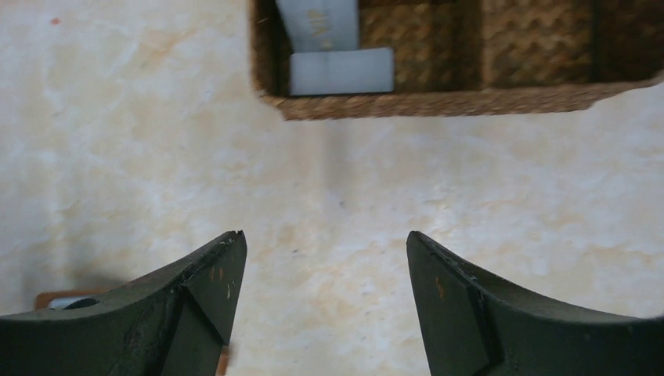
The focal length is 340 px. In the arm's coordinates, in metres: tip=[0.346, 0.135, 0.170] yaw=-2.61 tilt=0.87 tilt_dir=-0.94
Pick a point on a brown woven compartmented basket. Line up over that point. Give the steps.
Brown woven compartmented basket: pixel (568, 35)
Where the gripper would land: (346, 212)
Error right in the picture ~ 0.182 m
Error up in the picture ~ 0.148 m
Picture right, in the arm's axes = (cos(yaw), sin(yaw)) = (cos(-2.61), sin(-2.61)) = (-0.862, -0.507)
Picture up, in the arm's axes = (-sin(yaw), cos(yaw)) = (0.507, -0.862)
Move = error right * picture right + error up * picture up = 0.182 * (-0.862, -0.507) + 0.148 * (0.507, -0.862) = (-0.082, -0.220) m
Target = tip + move = (0.346, 0.135) + (-0.082, -0.220) = (0.264, -0.085) m
Distance to move = sqrt((-0.082)**2 + (-0.220)**2) = 0.235 m
Already lined up (within 0.02 m)? 0.235 >= 0.02, so no
